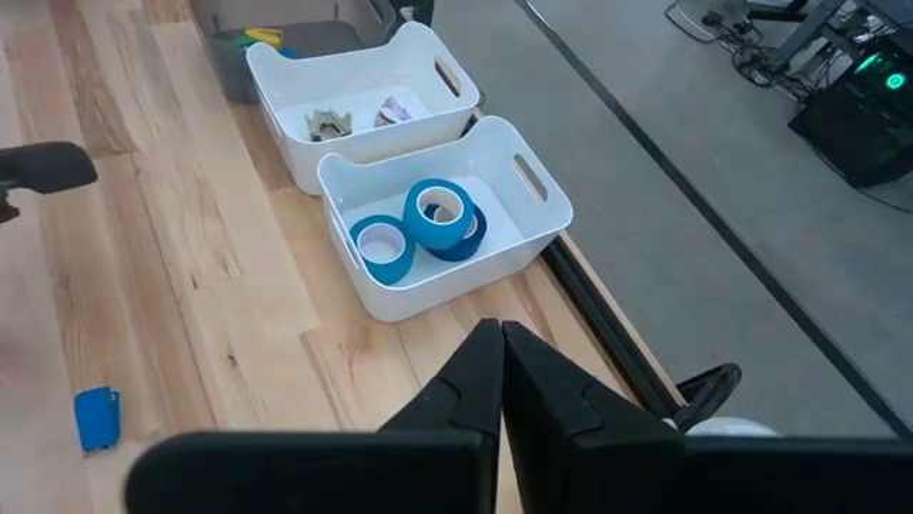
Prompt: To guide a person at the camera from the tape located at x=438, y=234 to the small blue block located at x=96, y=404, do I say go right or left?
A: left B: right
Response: A

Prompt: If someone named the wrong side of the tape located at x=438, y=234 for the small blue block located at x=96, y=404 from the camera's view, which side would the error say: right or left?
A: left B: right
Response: B

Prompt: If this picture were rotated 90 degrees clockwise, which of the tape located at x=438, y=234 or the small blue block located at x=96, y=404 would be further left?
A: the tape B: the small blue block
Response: B

